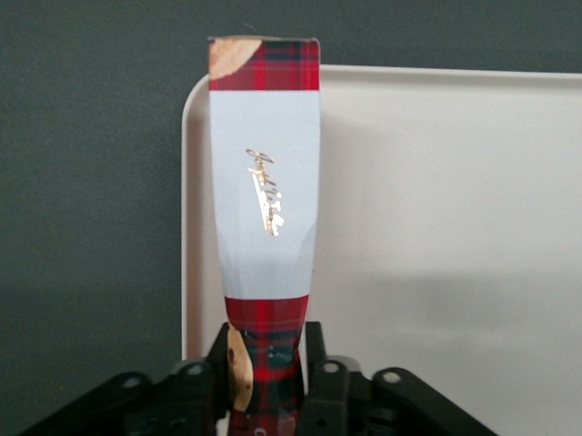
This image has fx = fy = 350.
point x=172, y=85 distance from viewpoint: 20.6 centimetres
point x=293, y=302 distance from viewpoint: 12.1 centimetres
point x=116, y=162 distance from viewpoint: 20.6 centimetres
